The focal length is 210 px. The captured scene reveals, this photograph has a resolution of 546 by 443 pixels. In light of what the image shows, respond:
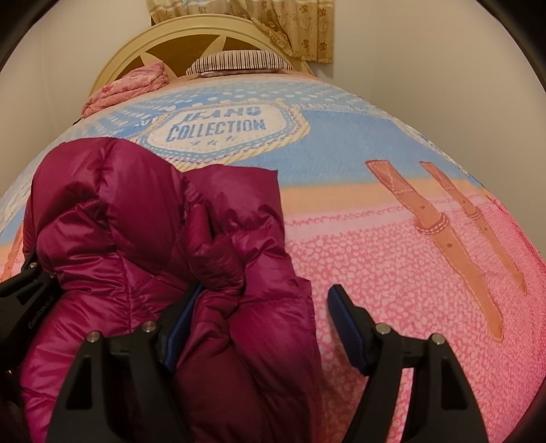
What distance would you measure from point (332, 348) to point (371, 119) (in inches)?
19.84

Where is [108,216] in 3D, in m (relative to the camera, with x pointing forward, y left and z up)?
(0.089, 0.085, 0.010)

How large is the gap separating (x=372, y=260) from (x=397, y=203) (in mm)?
92

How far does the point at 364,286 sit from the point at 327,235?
0.167 ft

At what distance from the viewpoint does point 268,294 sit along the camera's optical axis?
10.6 cm

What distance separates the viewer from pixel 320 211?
0.184 meters

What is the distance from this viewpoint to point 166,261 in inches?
4.22

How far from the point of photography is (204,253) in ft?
0.343

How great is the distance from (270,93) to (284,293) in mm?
605

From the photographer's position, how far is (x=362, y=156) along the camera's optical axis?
0.853ft

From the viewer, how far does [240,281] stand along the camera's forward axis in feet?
0.365

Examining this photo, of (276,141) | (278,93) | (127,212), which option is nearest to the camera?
(127,212)

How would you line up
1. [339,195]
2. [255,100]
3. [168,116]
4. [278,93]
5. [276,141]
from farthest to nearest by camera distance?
1. [278,93]
2. [255,100]
3. [168,116]
4. [276,141]
5. [339,195]

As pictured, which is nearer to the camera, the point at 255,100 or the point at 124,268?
the point at 124,268

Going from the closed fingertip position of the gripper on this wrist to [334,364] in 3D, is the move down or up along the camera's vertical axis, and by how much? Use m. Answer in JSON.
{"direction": "down", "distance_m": 0.038}

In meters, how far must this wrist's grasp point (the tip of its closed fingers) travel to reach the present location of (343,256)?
0.064

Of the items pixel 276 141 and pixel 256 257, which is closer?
pixel 256 257

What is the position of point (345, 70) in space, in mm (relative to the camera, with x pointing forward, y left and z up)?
(1256, -658, 1380)

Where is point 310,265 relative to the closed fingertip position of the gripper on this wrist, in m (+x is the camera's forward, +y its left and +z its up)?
(0.016, -0.030, 0.015)

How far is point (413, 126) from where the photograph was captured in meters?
1.060

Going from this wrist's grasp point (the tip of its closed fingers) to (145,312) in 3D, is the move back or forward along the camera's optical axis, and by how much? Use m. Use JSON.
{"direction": "back", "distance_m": 0.033}

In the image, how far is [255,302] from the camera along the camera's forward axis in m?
0.106

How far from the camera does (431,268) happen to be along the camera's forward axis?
0.444 feet

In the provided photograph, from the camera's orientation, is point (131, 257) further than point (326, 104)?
No

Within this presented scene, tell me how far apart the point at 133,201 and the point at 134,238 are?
20 mm

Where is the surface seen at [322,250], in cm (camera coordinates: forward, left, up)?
(15.4, -4.3, -1.2)

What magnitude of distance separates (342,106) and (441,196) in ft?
1.265
